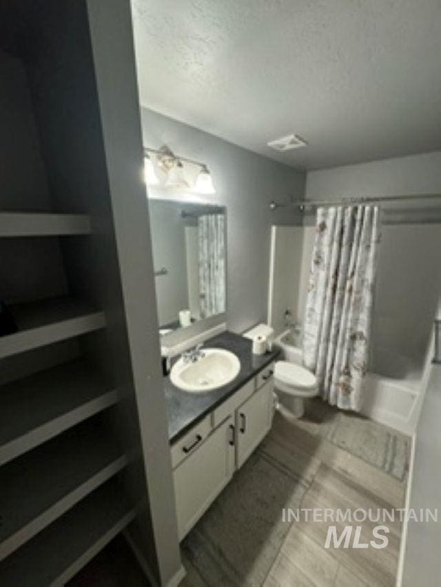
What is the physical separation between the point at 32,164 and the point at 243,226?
152cm

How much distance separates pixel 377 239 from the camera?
1.95 m

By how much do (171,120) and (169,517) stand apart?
206cm

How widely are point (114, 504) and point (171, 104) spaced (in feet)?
6.51

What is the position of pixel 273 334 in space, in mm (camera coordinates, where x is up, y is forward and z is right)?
(-435, 2594, 562)

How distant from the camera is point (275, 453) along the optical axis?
189 cm

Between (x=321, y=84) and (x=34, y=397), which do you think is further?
(x=321, y=84)

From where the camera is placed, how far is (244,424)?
1604 mm

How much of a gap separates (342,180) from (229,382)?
239 centimetres

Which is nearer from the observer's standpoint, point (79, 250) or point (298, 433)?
point (79, 250)

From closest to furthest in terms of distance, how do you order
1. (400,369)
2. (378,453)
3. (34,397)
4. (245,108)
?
1. (34,397)
2. (245,108)
3. (378,453)
4. (400,369)

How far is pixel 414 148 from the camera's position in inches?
79.6

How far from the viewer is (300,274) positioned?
9.76ft

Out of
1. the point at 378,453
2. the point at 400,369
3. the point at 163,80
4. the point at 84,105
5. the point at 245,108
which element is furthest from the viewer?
the point at 400,369

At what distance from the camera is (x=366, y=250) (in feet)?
6.57

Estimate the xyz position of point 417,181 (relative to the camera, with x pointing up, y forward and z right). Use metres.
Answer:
(1.00, 2.20, 1.76)

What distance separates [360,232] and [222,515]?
7.28ft

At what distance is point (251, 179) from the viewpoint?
2105 millimetres

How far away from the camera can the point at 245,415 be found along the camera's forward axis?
5.24 feet

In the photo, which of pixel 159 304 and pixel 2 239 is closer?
pixel 2 239

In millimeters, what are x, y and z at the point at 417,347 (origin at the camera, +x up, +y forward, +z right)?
(-526, 2414, 1933)

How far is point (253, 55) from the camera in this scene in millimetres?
963

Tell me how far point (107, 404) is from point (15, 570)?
0.70 metres
